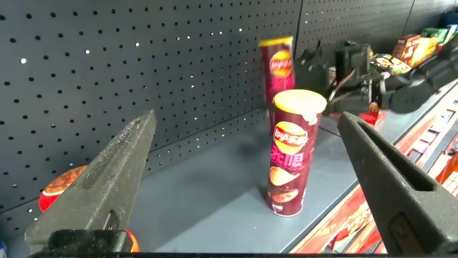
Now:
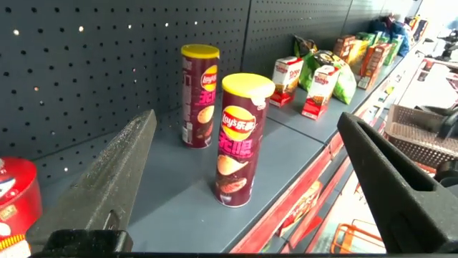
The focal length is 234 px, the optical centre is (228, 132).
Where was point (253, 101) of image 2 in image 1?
[305, 117]
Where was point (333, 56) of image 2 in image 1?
[392, 60]
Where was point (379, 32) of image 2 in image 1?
[453, 26]
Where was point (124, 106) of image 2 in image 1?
[184, 119]
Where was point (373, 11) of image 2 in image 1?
[445, 3]
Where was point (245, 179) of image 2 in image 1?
[296, 190]
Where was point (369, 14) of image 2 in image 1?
[439, 7]
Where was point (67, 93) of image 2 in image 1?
[141, 110]
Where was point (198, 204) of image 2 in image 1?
[251, 212]
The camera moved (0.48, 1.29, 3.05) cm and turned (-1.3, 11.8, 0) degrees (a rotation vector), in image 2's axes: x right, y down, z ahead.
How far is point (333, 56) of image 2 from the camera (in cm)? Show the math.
Same point in image 1: (392, 60)
Lens distortion: small
Without the rotation = (392, 60) rotated by (1.3, -11.8, 0) degrees = (329, 62)
Parallax in y = 62 - 56 = 6 px, too small to triangulate
Depth by eye ≈ 89.3 cm
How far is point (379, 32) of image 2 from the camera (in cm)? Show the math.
Same point in image 1: (453, 26)
Lens distortion: small
Without the rotation = (453, 26) rotated by (1.3, -11.8, 0) degrees = (376, 36)
Parallax in y = 36 - 32 = 4 px, too small to triangulate
Depth by eye ≈ 161.8 cm
